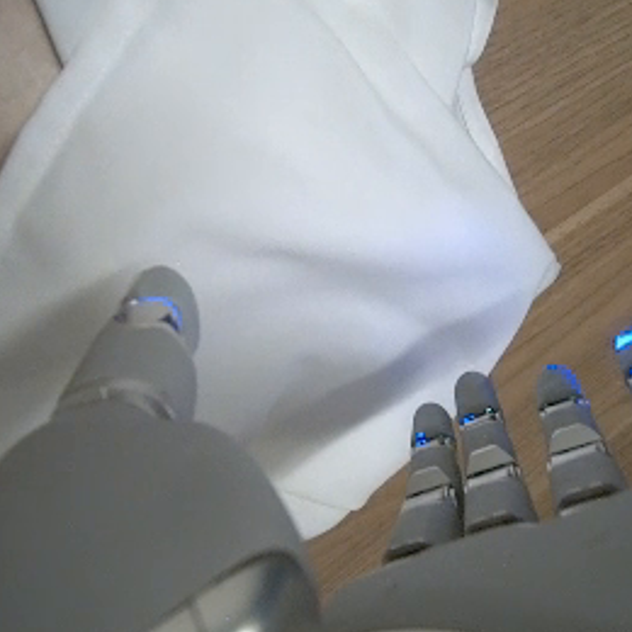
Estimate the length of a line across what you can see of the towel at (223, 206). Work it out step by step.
Physical size ≈ 22.2 cm
Endpoints: (1, 175), (553, 252)
Apparent size = √((553 - 1)² + (252 - 175)²) = 557 px
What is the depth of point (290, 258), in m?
0.203
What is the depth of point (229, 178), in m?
0.190
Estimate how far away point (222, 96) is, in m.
0.187
